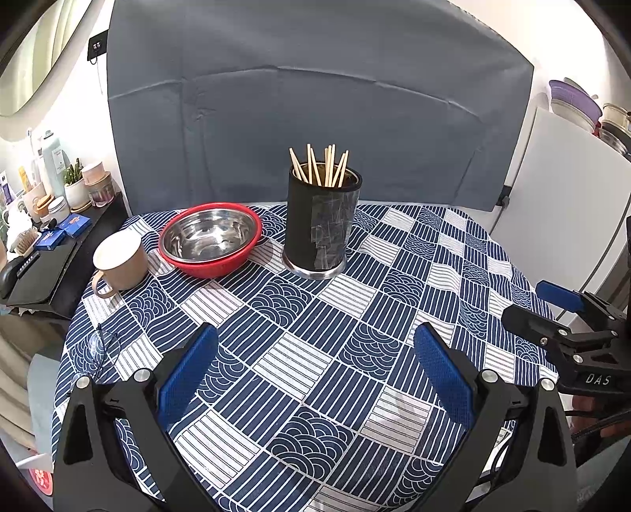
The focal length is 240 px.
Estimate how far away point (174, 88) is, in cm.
33.3
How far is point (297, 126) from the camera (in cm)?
45.3
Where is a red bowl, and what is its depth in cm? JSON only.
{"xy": [220, 267], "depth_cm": 34.0}
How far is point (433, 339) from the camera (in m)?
0.093
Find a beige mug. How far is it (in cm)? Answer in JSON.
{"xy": [119, 260], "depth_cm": 28.6}
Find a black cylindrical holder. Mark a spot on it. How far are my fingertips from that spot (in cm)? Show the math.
Where the fingertips would meet: pixel (314, 319), depth ~ 13.1 cm
Black cylindrical holder: pixel (320, 214), depth ~ 32.5 cm
Ahead = object depth - fingertip depth = 32.5 - 13.1 = 19.4 cm
Right of the fingertips ~ 0.9 cm
Down from the fingertips ~ -9.3 cm
Distance = sqrt(ahead**2 + right**2 + down**2) = sqrt(19.4**2 + 0.9**2 + (-9.3)**2) = 21.5 cm
